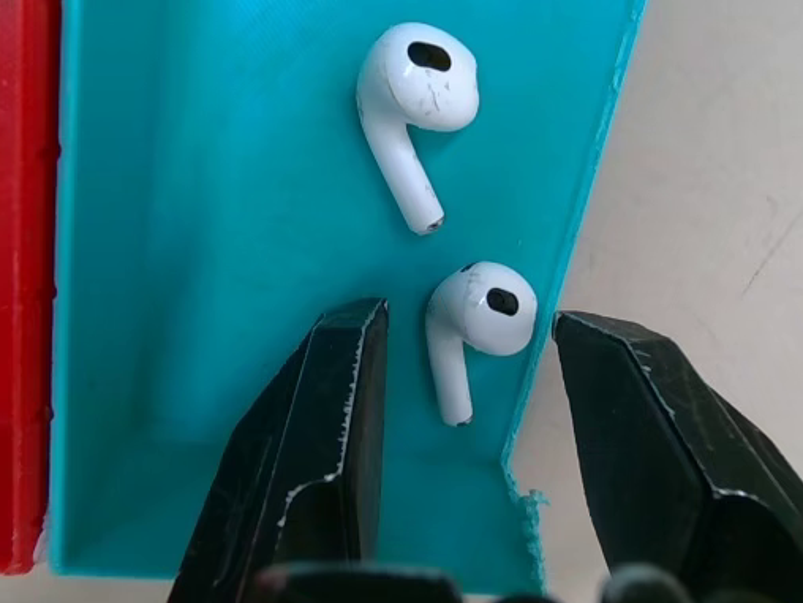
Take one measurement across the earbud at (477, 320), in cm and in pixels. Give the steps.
Real size ≈ 2.2 cm
Endpoints: (435, 379), (514, 272)
Size in pixels = √((514 - 435)² + (379 - 272)²) = 133 px
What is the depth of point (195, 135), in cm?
9.4
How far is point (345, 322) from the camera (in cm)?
9.3
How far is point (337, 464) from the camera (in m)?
0.06
